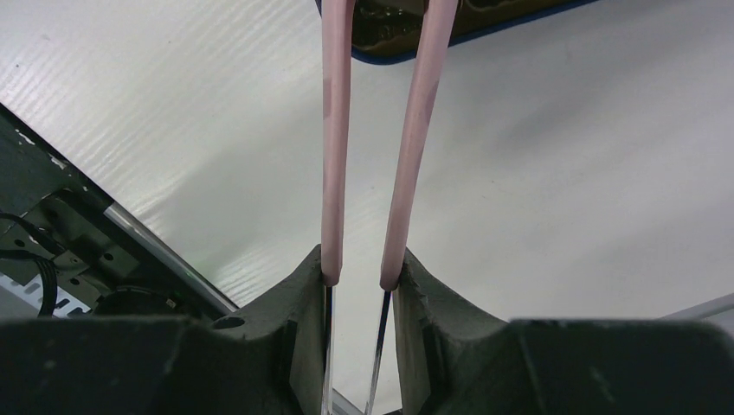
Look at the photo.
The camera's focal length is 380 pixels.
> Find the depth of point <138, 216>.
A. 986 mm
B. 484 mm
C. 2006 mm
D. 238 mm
D
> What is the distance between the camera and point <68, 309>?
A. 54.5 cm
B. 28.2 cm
B
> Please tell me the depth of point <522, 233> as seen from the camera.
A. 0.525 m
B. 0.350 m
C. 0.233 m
C
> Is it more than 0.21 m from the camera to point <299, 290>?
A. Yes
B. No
B
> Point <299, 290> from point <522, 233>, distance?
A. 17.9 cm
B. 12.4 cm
A
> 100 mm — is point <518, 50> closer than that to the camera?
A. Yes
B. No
B
